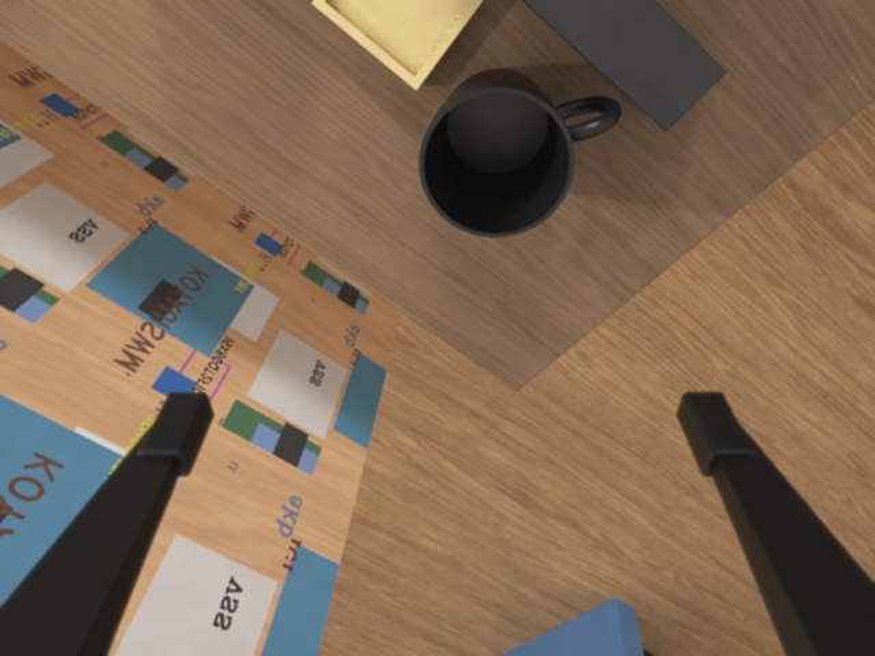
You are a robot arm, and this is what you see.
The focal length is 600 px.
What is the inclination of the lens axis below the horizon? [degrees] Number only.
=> 54
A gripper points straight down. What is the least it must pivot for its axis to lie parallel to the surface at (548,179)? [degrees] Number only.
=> 6
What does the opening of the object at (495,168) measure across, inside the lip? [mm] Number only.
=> 85
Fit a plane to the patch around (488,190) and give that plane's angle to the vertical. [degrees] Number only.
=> 7
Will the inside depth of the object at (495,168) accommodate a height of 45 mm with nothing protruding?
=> Yes
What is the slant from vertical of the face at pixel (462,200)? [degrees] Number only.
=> 5
